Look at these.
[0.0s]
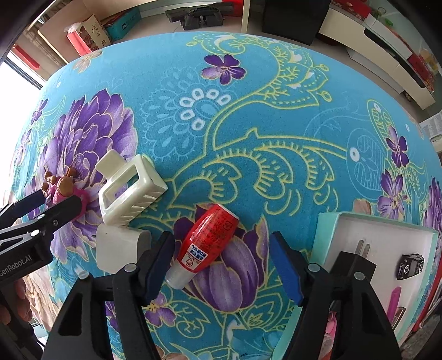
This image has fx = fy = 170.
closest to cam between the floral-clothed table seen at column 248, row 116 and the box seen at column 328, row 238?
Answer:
The box.
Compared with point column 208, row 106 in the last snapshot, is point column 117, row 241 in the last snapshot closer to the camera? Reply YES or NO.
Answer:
YES.
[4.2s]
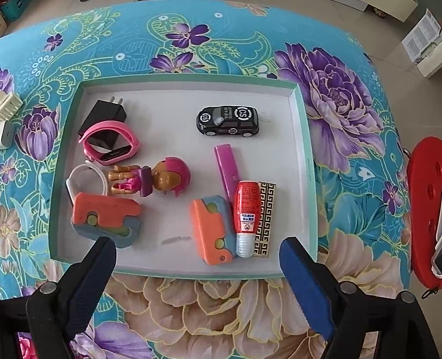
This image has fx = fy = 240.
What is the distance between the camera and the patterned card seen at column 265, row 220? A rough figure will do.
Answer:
10 in.
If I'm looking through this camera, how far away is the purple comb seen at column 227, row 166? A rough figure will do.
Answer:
10 in.
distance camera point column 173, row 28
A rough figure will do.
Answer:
12 in.
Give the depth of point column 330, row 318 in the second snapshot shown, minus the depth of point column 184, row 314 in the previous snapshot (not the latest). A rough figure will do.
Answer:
-2 in.
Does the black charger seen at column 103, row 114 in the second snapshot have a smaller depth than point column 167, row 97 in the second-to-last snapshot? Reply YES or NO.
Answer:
NO.
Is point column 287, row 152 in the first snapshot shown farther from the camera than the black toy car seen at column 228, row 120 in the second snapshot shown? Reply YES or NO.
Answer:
NO.
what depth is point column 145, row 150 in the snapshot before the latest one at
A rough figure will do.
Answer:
5 in.
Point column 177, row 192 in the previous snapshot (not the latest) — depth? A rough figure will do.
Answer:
5 in.
